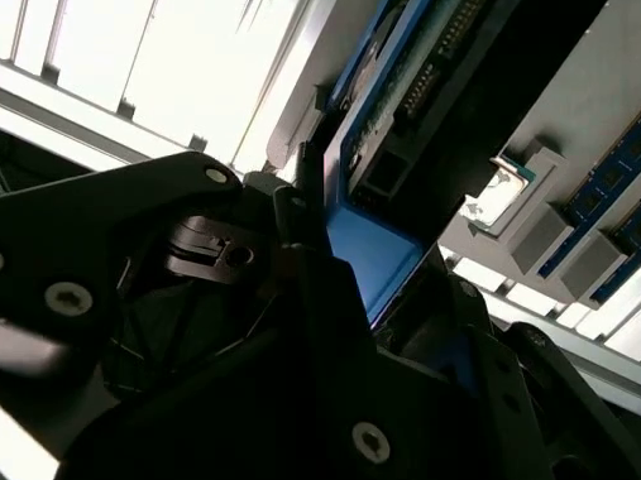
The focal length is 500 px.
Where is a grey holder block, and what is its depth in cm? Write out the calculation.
Pixel: (598, 258)
Edges: (567, 289), (611, 242)
Size in the image = √((611 - 567)² + (289 - 242)²) = 64 px
True size ≈ 3.4 cm
Distance = focal length × true size / size in the image = 500 × 3.4 / 64 = 26.6 cm
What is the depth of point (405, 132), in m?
0.101
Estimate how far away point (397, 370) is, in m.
0.086
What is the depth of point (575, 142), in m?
0.252
